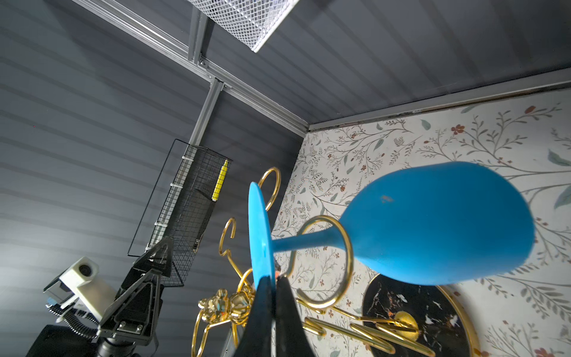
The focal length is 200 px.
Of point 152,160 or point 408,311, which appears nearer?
point 408,311

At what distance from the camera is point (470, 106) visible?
0.346 metres

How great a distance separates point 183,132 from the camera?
2.189ft

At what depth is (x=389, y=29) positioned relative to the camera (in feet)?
1.075

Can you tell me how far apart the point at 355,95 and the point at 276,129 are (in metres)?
0.351

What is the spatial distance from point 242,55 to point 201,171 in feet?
1.185

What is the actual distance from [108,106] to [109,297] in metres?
0.507

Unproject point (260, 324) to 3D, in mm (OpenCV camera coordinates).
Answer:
(-5, 46, 65)

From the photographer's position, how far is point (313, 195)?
63.1 cm

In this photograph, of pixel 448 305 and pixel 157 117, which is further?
pixel 157 117

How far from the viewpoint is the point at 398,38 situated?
0.335 m

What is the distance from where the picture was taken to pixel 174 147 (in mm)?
657

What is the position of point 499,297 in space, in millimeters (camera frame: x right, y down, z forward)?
(282, 145, 251)

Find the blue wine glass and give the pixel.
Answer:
(432,222)

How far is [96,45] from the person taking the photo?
556 millimetres

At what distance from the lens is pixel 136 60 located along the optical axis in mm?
599

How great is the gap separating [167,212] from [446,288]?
0.694m

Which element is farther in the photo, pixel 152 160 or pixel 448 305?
pixel 152 160
